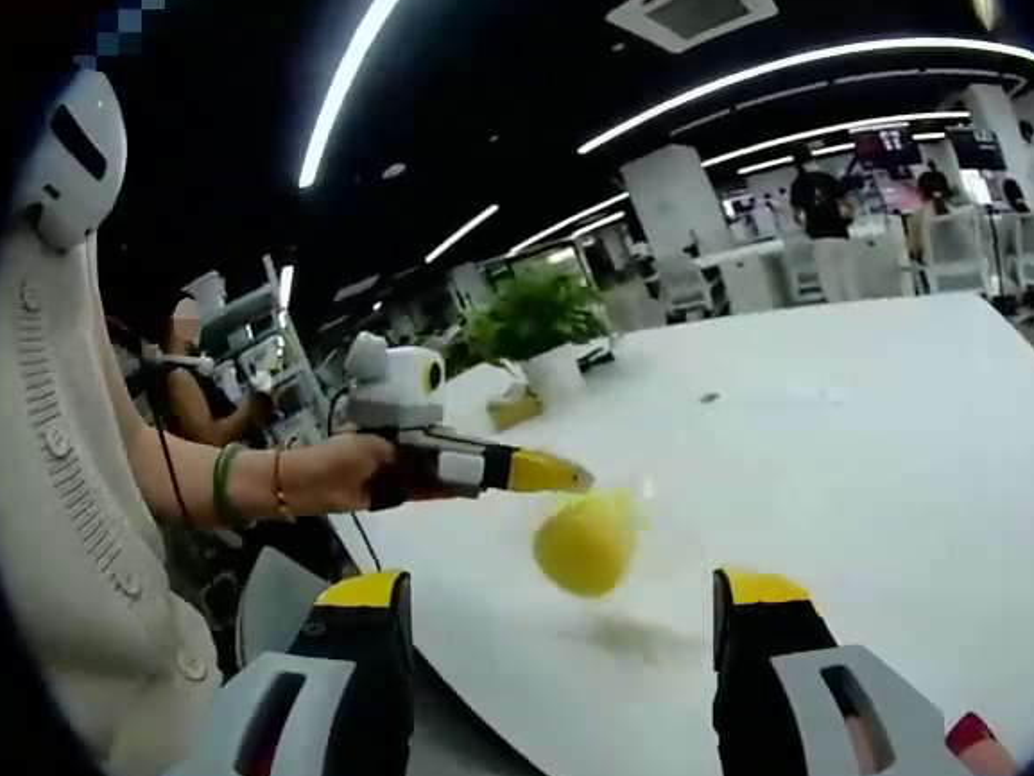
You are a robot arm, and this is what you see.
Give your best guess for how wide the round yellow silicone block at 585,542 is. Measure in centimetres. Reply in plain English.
The breadth of the round yellow silicone block at 585,542 is about 7.4 centimetres.
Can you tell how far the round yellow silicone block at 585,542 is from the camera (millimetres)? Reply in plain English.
The distance between the lens and the round yellow silicone block at 585,542 is 271 millimetres.
